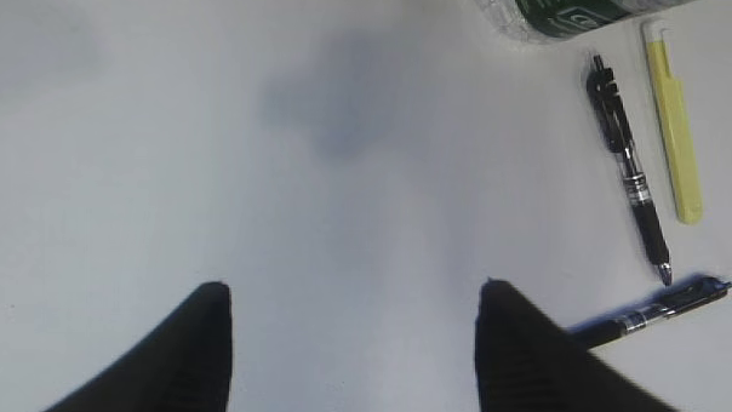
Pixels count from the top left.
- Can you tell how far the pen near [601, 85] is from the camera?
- That's 345 mm.
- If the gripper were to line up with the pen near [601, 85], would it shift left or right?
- I'd say right.
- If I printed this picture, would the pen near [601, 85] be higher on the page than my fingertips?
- Yes.
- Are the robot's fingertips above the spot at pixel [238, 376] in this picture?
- Yes.
